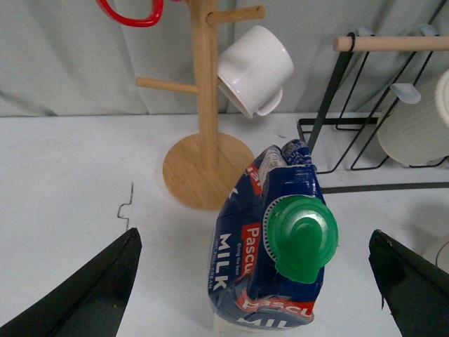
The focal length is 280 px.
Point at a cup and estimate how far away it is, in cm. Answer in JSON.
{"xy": [256, 66], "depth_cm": 26.5}
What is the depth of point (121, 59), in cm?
34.1
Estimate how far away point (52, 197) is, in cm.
35.8
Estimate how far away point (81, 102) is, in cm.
40.4
